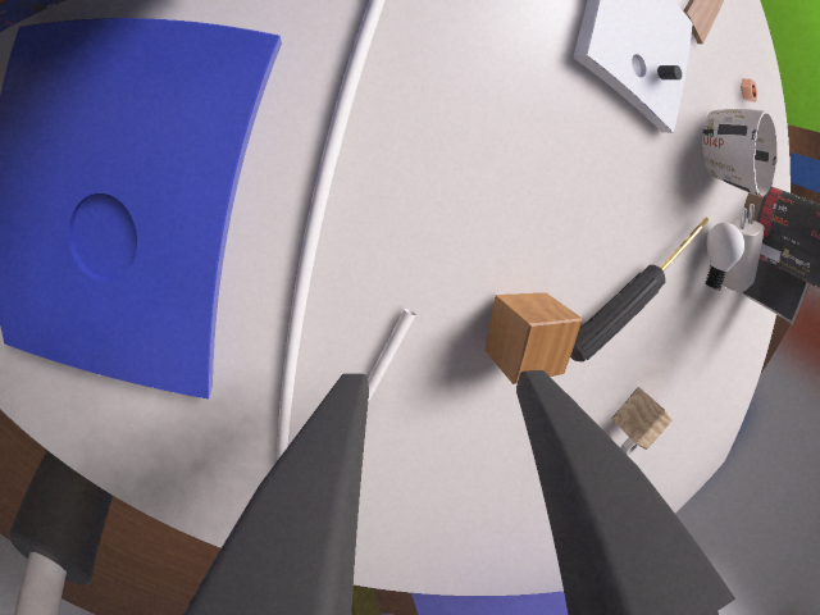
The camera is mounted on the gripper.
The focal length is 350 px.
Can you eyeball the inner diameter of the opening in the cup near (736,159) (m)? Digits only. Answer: 0.050
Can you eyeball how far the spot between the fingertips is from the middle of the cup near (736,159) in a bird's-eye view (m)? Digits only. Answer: 0.226
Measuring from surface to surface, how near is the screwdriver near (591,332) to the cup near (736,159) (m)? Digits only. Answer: 0.027
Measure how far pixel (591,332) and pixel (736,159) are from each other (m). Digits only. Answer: 0.136
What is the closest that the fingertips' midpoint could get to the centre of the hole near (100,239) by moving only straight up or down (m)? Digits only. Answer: 0.112
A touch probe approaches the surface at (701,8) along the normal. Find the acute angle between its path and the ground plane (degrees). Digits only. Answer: 90
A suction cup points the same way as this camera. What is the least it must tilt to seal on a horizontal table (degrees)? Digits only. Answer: 31
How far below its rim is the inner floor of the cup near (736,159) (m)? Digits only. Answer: 0.031
